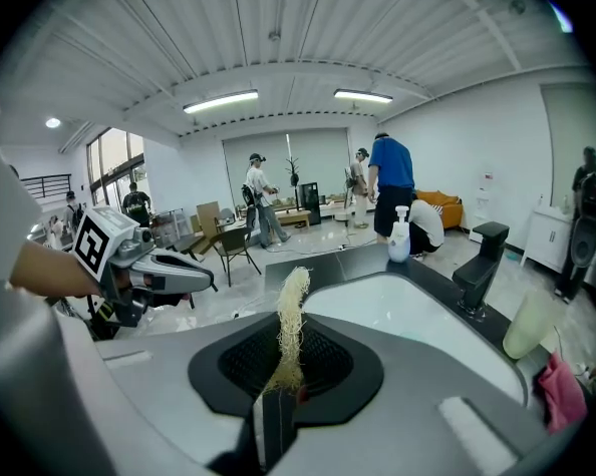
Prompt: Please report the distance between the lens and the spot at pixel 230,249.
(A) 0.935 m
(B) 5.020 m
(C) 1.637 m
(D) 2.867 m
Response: C

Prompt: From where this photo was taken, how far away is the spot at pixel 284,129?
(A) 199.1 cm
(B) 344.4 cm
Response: B

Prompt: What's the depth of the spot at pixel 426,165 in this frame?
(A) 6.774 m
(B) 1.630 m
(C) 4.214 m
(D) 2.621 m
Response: D

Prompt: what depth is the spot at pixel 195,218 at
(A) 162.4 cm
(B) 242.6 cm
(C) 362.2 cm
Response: C

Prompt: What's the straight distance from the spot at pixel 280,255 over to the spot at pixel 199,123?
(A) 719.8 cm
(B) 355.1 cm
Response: B

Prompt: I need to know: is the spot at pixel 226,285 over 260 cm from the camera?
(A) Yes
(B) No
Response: B

